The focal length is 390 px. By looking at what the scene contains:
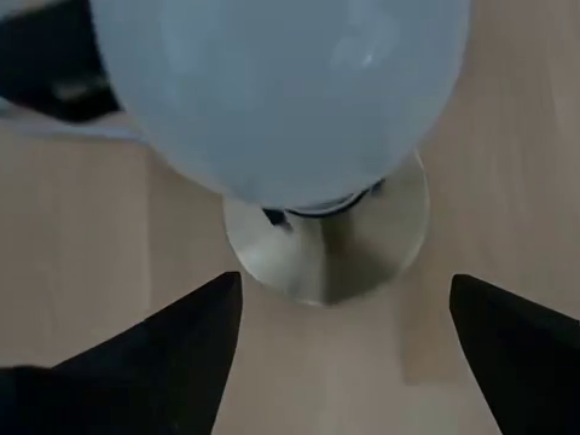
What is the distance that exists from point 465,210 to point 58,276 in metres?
0.234

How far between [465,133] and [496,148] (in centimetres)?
1.7

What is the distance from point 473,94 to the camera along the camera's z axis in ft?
0.672

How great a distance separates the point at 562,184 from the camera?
0.618 feet

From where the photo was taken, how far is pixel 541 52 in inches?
7.90

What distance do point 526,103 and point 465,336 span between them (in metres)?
0.158

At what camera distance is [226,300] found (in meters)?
0.091

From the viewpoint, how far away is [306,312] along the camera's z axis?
0.670 ft

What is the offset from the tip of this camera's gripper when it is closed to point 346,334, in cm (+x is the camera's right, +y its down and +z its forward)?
(1.4, 4.0, 9.0)

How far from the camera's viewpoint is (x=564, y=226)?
7.29 inches

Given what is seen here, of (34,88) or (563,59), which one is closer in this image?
(34,88)

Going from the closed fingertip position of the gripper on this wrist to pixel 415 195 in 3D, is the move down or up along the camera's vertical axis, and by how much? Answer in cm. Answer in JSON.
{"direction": "up", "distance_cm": 3.1}

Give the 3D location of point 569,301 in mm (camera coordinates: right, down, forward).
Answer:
(133, 40, 179)

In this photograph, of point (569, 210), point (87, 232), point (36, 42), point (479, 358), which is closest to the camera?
point (479, 358)

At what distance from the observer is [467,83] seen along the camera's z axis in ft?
0.678

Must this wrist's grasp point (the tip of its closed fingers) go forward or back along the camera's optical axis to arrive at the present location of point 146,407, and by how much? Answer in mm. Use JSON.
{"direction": "back", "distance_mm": 50}

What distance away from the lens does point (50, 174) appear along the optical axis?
250mm

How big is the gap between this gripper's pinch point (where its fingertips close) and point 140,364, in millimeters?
61

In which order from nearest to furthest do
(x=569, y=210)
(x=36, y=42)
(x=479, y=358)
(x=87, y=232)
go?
1. (x=479, y=358)
2. (x=36, y=42)
3. (x=569, y=210)
4. (x=87, y=232)

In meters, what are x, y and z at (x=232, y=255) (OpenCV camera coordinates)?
(-0.031, 0.021, 0.217)

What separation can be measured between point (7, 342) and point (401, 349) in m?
0.227

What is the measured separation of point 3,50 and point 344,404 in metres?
0.204

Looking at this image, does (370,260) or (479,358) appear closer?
(479,358)

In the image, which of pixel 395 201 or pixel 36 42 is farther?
pixel 395 201

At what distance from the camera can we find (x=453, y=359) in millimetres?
186

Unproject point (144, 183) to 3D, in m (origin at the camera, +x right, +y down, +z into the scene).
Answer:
(-0.086, -0.020, 0.236)

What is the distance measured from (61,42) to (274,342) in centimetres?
15.9
